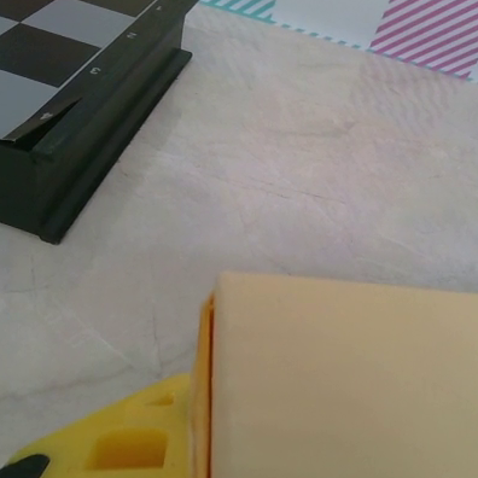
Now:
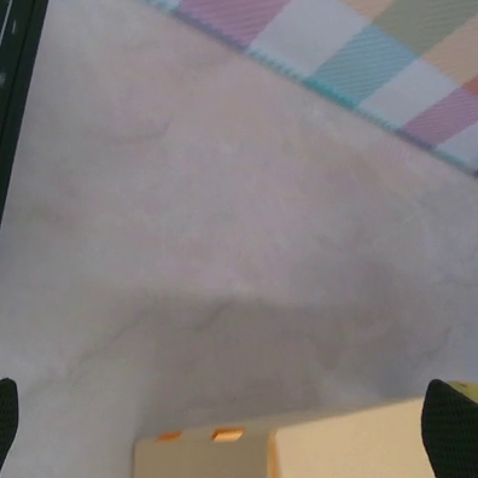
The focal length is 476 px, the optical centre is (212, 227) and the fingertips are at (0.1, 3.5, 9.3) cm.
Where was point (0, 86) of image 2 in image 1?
[127, 38]
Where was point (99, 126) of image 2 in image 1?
[260, 121]
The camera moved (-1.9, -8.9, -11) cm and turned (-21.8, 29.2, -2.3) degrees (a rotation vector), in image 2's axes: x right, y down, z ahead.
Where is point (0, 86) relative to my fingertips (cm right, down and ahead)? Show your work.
In image 1: (127, 38)
Lens distortion: small
Without the rotation = (127, 38) rotated by (21.8, -29.2, 2.3) degrees = (-257, -366)
Disparity in y = -366 - 86 = -452 px
Pixels from centre = -366 - 227 = -593 px
Depth = (focal length * move down - pixels from centre * move ahead) / disparity = (476 * (-8.9) - (-593) * (-11)) / (-452) = (-4236.4 - 6523) / (-452) = -10759.4 / (-452) = 23.8 cm
Right of the camera: about -10.8 cm
Down from the camera: about -7.2 cm
From the fingertips = (right, down, depth) - fingertips = (-10.8, -7.2, 23.8) - (0.1, 3.5, 9.3) = (-10.9, -10.7, 14.5) cm
If I closed now, would that point be between the fingertips? no
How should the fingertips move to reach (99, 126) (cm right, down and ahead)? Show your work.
In image 1: (260, 121)
Lens distortion: small
Without the rotation = (260, 121) rotated by (21.8, -29.2, 2.3) degrees = (-3, -127)
Disparity in y = -127 - 126 = -253 px
Pixels from centre = -127 - 227 = -354 px
Depth = (focal length * move down - pixels from centre * move ahead) / disparity = (476 * (-8.9) - (-354) * (-11)) / (-253) = (-4236.4 - 3894) / (-253) = -8130.4 / (-253) = 32.1 cm
Right of the camera = (x - centre x) * depth / focal length = (99 - 212) * 32.1 / 476 = -7.6 cm
Down from the camera = (y - centre y) * depth / focal length = (126 - 227) * 32.1 / 476 = -6.8 cm
From the fingertips = (right, down, depth) - fingertips = (-7.6, -6.8, 32.1) - (0.1, 3.5, 9.3) = (-7.7, -10.3, 22.8) cm
If I closed now, would that point be between the fingertips? no
